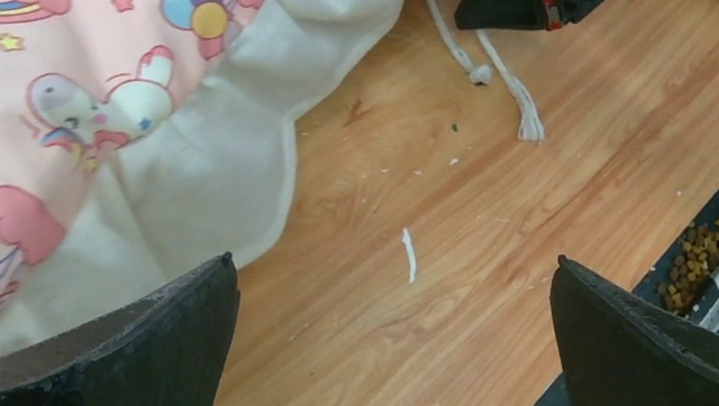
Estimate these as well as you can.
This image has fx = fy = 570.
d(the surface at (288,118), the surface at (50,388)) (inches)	8.7
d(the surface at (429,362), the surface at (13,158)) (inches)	9.0
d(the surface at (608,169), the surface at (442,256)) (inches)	5.5
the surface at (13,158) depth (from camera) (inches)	6.2
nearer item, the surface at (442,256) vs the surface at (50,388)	surface at (50,388)
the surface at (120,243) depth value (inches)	7.6
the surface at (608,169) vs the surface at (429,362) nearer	surface at (429,362)
